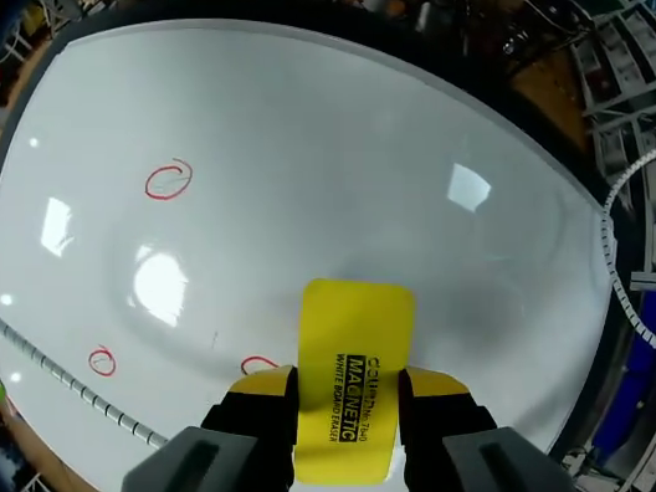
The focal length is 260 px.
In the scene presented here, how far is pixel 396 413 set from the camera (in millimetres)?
92

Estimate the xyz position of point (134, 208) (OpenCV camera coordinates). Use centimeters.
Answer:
(-13.9, -2.8, 14.9)

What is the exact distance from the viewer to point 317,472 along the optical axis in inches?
3.33

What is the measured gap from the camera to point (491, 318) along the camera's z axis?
6.67 inches

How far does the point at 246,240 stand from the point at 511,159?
220 millimetres

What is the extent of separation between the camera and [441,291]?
0.544ft

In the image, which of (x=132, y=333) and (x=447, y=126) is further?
(x=447, y=126)

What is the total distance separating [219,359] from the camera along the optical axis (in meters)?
0.150

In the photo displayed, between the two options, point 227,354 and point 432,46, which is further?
point 432,46

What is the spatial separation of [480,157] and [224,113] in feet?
0.638

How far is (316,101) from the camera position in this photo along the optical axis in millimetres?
163

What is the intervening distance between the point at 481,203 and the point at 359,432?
0.173 m

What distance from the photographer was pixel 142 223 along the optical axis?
0.149 meters

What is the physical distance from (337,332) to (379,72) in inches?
7.33

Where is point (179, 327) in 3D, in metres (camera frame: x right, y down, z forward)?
(-0.100, 0.053, 0.149)

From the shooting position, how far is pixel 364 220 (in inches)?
6.41

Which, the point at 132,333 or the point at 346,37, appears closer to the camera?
the point at 132,333

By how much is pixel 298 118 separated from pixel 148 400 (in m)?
0.238

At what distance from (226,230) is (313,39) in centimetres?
16.7

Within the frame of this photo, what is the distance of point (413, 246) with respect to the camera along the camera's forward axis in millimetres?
165

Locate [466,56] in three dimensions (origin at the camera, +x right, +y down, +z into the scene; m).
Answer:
(0.131, -0.191, 0.181)
